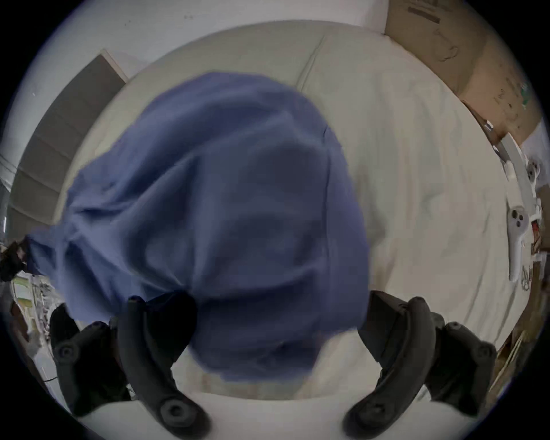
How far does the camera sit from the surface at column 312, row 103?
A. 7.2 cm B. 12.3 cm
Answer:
B
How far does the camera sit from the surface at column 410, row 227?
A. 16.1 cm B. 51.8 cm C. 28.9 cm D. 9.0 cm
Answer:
D
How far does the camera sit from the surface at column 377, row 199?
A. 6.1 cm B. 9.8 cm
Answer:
B
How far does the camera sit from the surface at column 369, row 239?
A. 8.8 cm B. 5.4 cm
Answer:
A
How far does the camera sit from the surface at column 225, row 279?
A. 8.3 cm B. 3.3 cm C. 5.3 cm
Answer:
A
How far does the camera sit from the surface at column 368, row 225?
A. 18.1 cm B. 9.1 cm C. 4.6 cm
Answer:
B
